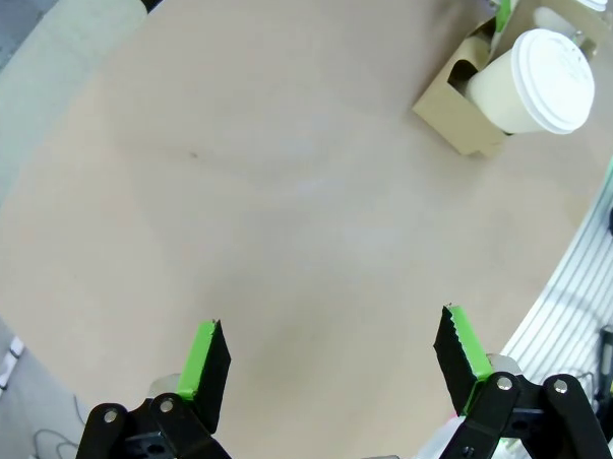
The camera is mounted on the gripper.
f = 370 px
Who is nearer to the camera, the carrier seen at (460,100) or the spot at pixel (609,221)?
carrier seen at (460,100)
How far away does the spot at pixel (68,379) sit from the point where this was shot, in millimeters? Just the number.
361
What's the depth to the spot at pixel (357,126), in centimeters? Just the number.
38.9
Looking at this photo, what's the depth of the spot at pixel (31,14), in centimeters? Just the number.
113.1
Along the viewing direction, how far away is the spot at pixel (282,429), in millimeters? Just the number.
382
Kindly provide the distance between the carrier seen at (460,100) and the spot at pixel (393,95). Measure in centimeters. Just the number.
9.2
